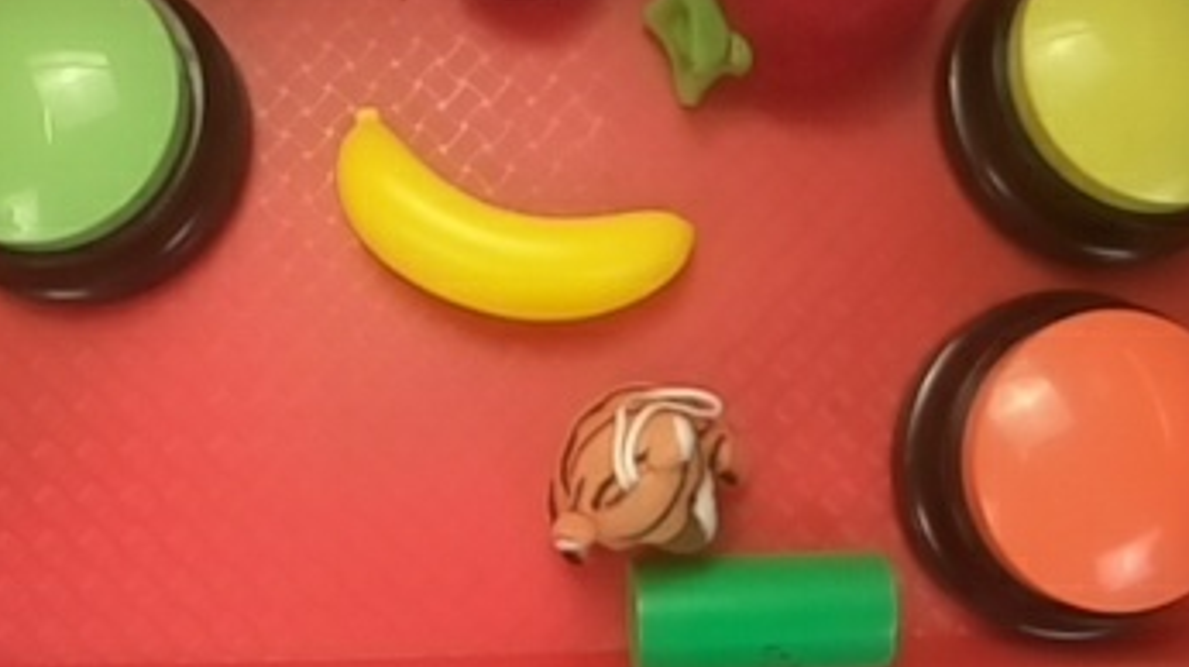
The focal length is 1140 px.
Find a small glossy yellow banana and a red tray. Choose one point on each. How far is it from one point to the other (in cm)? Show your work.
Small glossy yellow banana: pixel (513, 228), depth ≈ 26.9 cm
Red tray: pixel (204, 541), depth ≈ 28.8 cm
Difference in the image plane ≈ 10.9 cm
Depth difference = 28.8 - 26.9 = 1.9 cm
Straight-line distance = √(difference in the image plane² + depth difference²) = √(10.9² + 1.9²) = 11.1 cm
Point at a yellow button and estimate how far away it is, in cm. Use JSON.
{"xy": [1149, 70], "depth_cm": 26.2}
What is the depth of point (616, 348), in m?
0.29
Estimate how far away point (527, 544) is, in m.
0.29
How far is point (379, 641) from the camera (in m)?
0.29
